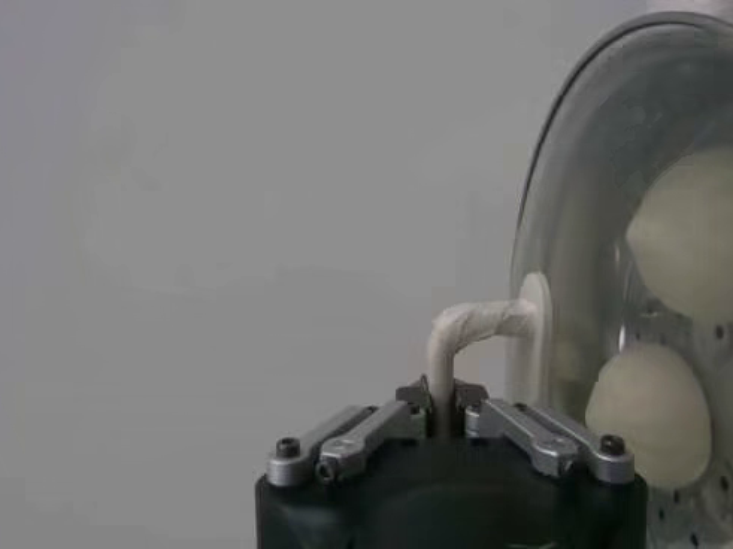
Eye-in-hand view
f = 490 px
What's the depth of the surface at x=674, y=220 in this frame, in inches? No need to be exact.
8 in
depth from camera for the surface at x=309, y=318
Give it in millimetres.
498 mm
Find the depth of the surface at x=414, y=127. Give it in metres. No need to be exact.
0.49 m
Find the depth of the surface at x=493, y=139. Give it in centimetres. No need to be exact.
48 cm
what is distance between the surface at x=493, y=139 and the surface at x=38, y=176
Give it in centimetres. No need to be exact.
44 cm
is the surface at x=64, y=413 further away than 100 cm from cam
No
